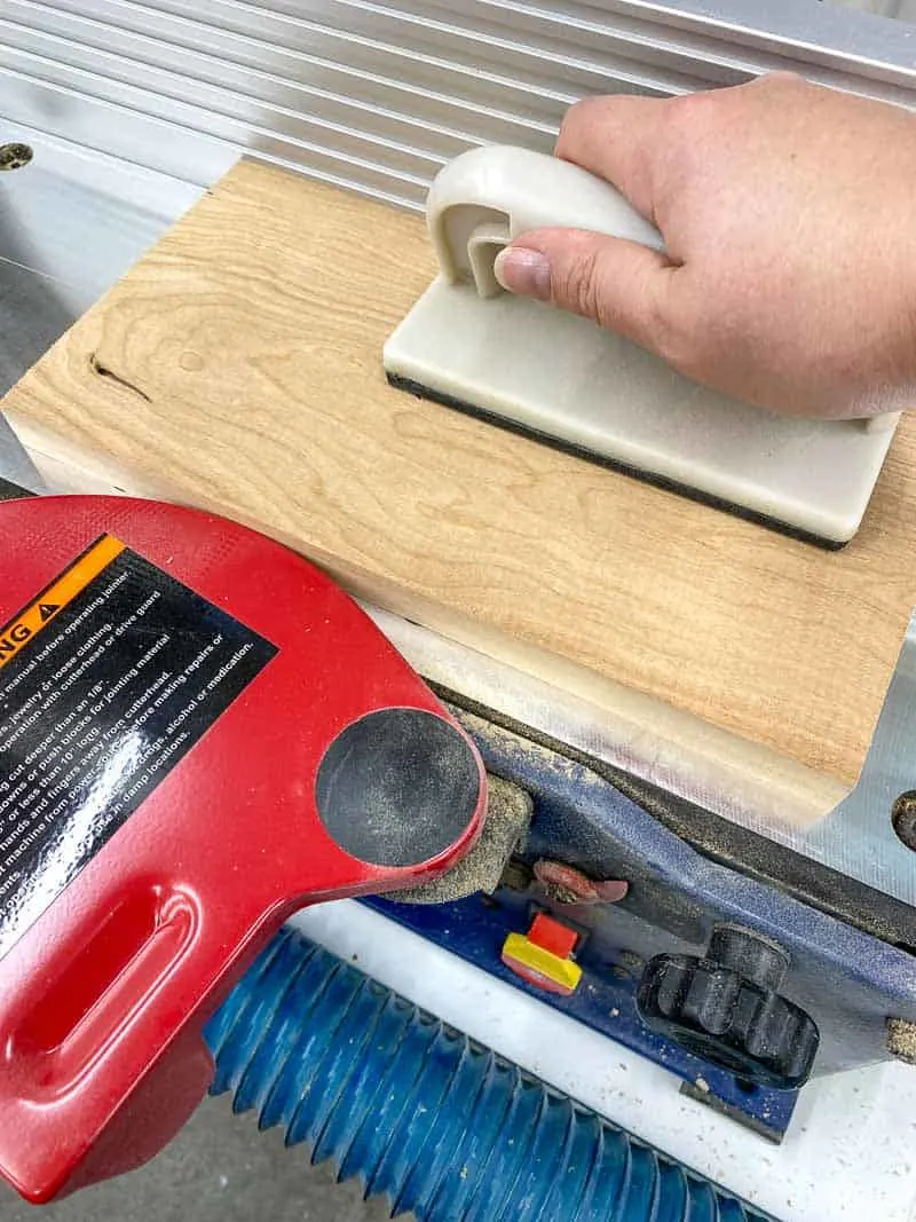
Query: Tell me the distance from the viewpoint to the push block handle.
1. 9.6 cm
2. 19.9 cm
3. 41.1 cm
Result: 3
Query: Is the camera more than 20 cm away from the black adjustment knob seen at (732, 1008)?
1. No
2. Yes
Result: 2
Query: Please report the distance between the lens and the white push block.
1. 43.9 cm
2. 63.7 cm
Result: 1
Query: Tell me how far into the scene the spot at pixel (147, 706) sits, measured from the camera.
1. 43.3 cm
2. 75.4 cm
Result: 1
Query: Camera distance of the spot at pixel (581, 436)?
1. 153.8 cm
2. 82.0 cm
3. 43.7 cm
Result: 3
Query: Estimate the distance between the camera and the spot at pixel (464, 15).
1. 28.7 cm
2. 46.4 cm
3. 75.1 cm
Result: 2
